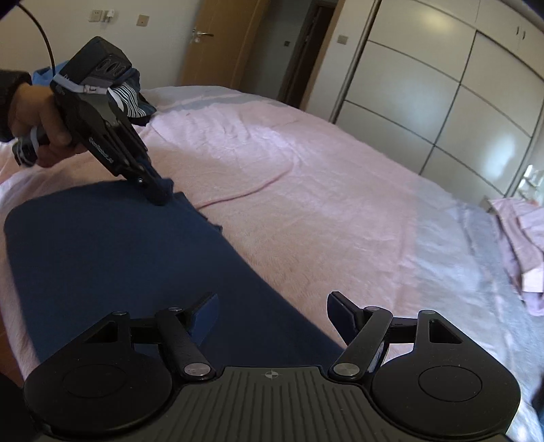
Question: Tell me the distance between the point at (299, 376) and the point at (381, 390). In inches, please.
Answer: about 0.8 inches

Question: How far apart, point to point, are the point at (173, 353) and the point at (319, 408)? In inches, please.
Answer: about 1.7 inches

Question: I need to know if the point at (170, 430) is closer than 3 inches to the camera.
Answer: yes

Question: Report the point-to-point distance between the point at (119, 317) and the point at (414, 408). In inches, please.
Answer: about 3.8 inches

